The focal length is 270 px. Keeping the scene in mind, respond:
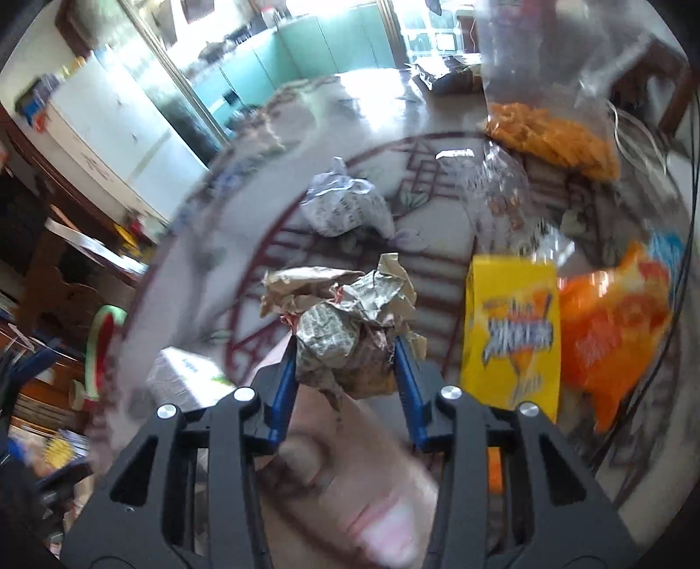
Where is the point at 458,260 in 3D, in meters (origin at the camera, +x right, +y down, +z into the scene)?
(0.084, -0.011, 0.194)

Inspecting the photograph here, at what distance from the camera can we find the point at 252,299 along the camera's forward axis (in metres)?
0.24

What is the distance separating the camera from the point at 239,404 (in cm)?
6.9

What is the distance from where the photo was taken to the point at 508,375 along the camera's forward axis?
113mm

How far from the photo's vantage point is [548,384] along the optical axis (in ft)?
0.34

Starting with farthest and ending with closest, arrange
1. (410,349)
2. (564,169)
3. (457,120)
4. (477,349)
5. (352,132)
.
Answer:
(352,132) > (457,120) > (564,169) > (477,349) > (410,349)

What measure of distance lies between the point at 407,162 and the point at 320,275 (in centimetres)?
19.7

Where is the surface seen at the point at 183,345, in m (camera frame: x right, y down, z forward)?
(-0.175, 0.075, 0.238)

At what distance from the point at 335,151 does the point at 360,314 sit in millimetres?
258

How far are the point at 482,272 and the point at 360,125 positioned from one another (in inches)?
10.57

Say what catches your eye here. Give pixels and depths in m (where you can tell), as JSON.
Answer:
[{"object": "crumpled paper wad", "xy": [346, 333], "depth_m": 0.097}, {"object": "round table", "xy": [245, 210], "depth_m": 0.301}, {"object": "orange bag", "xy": [613, 324]}, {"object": "yellow snack bag", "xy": [512, 333], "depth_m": 0.120}]

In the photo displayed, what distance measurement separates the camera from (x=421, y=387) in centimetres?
8.1

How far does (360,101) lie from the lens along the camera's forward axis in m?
0.35

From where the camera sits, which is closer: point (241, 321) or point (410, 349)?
point (410, 349)

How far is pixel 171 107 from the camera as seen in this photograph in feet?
4.14

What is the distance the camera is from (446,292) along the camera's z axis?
186 mm

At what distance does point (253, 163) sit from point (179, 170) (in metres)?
1.55

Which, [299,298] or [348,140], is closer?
[299,298]
